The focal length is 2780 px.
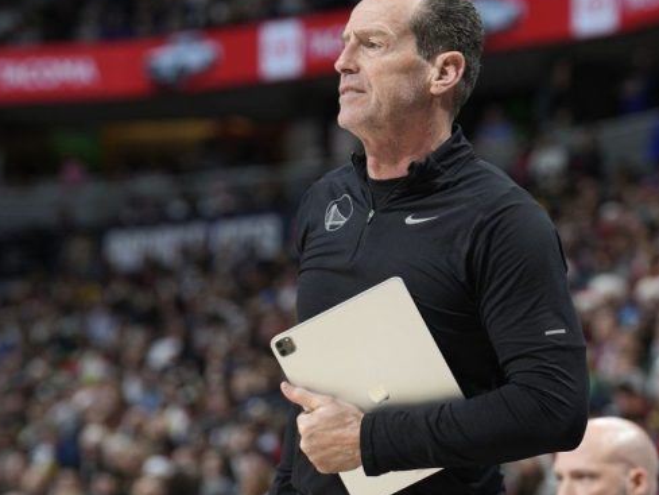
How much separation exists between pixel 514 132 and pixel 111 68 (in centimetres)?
778

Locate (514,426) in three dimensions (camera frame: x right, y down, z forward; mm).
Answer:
(259, 251, 3885)

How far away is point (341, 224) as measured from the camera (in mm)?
4457

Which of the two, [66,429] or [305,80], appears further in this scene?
[305,80]

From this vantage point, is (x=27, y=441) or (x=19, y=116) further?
(x=19, y=116)

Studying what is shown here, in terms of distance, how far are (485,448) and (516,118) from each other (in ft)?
127

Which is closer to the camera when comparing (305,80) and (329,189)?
(329,189)

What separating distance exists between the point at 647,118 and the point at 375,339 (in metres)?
28.7

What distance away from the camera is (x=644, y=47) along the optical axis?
36.1 m

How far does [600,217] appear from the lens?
25206mm

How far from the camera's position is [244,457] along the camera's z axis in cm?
1621

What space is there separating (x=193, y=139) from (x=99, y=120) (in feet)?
16.8

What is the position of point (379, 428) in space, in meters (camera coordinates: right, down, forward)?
(0.07, 0.26, 4.04)

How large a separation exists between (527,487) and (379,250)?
23.2 feet

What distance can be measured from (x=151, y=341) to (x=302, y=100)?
13.7m

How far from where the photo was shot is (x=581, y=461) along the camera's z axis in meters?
6.50

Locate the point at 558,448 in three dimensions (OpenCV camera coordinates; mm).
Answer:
(329, 288, 3978)

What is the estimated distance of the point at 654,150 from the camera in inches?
1142

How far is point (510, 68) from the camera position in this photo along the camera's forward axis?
39.4 metres

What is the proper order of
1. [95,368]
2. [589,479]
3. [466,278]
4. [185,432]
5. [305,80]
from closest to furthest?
[466,278] → [589,479] → [185,432] → [95,368] → [305,80]

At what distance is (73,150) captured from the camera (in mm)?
51591

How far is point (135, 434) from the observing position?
21383 millimetres

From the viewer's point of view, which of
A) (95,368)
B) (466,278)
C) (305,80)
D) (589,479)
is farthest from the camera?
(305,80)
